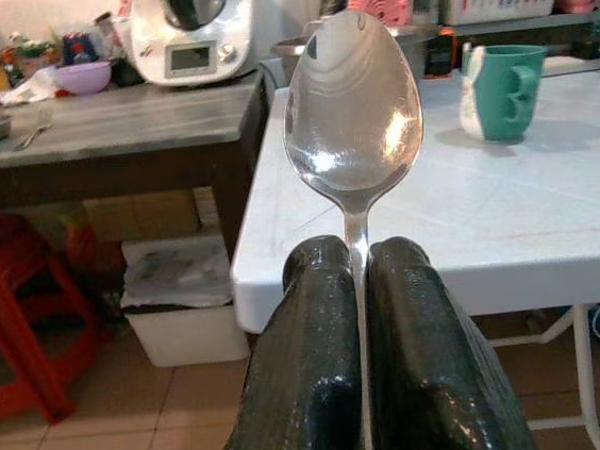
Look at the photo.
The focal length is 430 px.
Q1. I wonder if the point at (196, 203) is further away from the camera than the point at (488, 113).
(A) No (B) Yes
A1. B

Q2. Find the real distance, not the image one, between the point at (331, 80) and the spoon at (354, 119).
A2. 1.4 cm

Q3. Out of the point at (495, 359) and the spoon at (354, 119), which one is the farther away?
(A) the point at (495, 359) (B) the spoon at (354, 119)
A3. B

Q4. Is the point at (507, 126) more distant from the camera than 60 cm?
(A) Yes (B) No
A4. B

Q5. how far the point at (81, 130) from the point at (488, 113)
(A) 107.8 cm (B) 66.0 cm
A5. B

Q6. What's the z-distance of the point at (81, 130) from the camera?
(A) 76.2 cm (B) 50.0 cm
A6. A

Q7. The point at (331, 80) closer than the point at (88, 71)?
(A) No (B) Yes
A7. B

